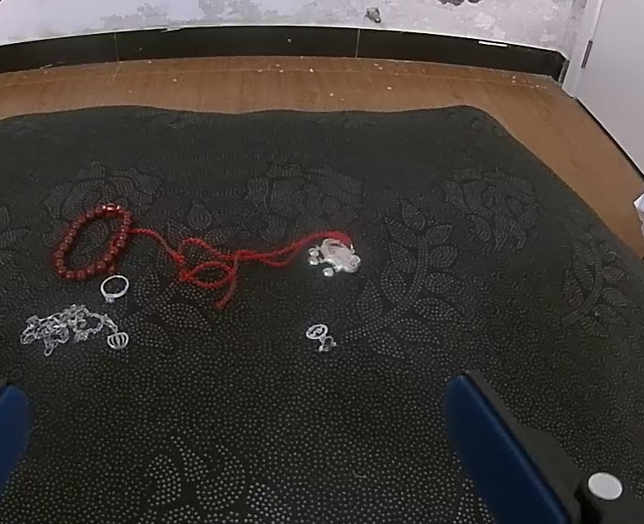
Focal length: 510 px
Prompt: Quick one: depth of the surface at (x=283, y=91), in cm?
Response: 143.0 cm.

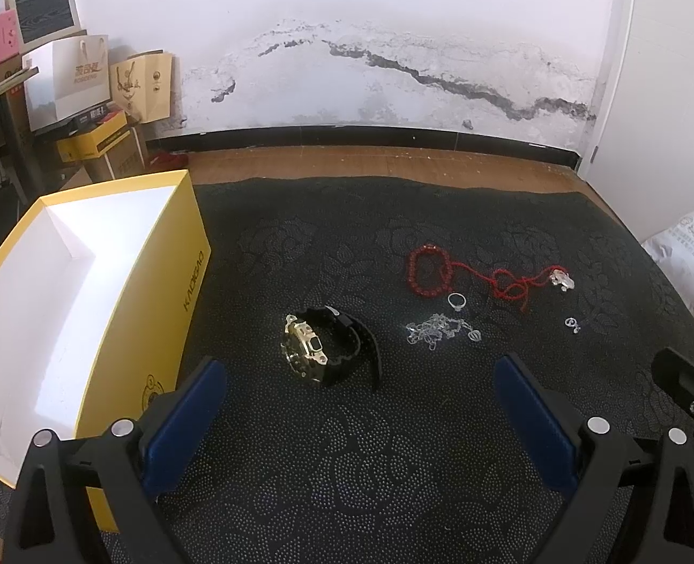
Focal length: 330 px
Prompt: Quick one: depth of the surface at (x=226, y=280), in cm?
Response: 33.7 cm.

